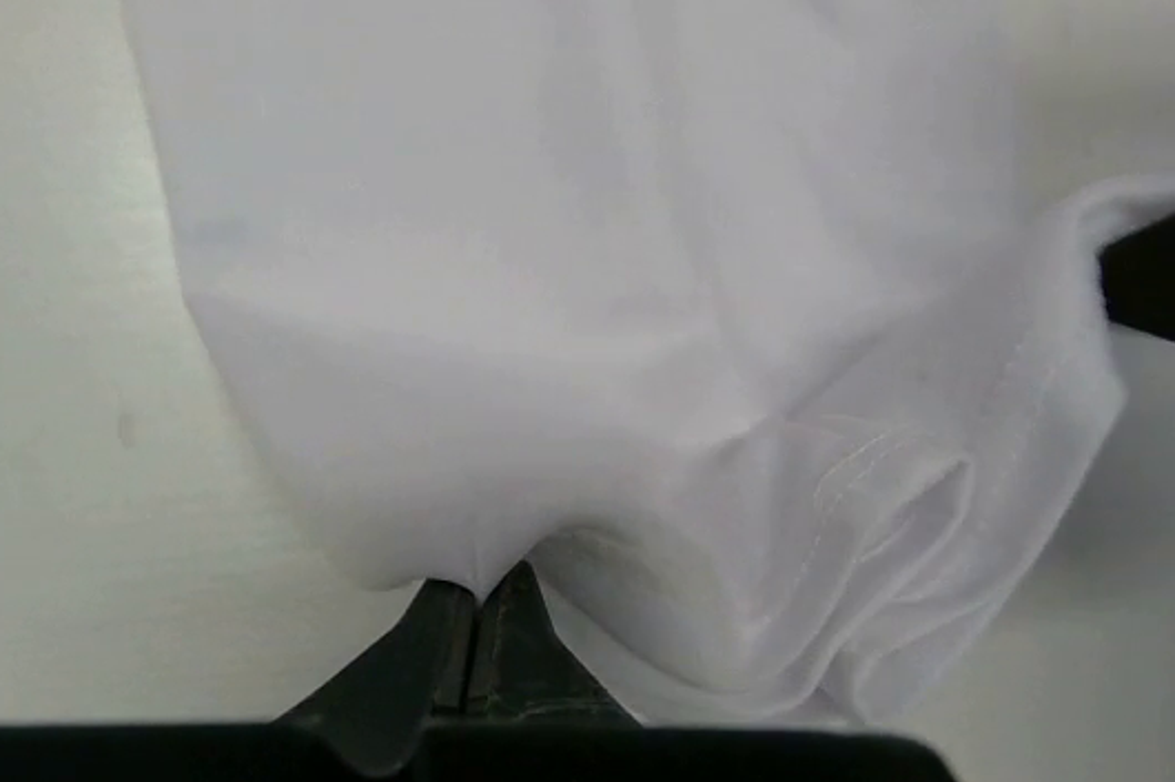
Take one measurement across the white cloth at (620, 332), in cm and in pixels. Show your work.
Real span ≈ 18.9 cm
Opposite edges: (202, 332), (1102, 332)
Apparent span = 1102 - 202 = 900 px
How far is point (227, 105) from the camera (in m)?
0.204
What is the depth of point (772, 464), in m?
0.212
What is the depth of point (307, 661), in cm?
22.2
